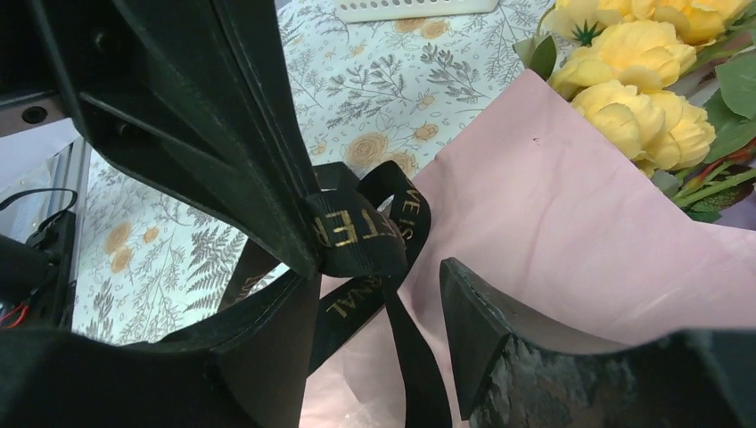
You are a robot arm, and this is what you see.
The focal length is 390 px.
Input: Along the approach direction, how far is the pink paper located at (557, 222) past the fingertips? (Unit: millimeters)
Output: approximately 24 millimeters
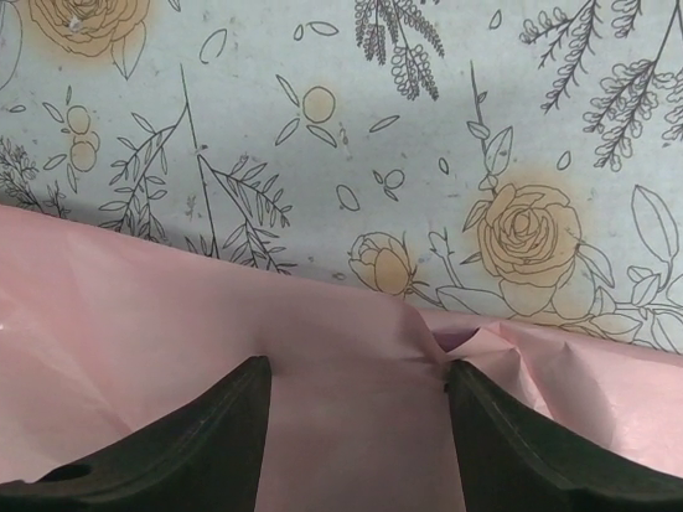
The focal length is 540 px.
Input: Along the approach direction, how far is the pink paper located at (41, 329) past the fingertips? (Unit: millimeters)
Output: approximately 14 millimeters
